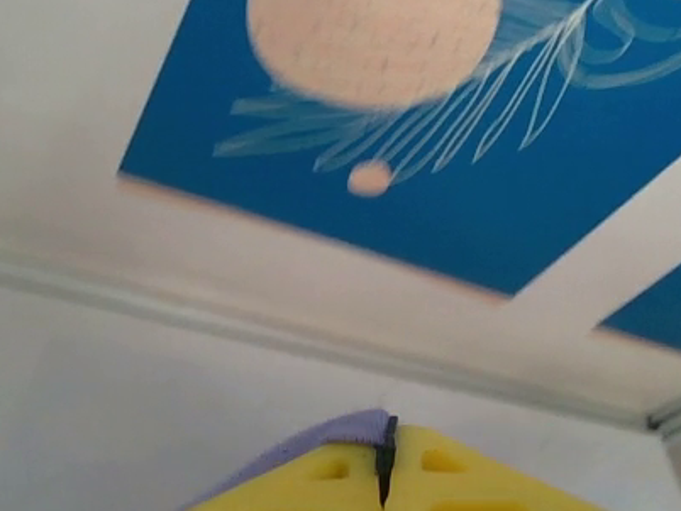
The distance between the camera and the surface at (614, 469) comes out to 828 mm.
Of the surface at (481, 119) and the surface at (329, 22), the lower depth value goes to the surface at (329, 22).
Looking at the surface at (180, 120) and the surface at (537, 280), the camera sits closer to the surface at (180, 120).
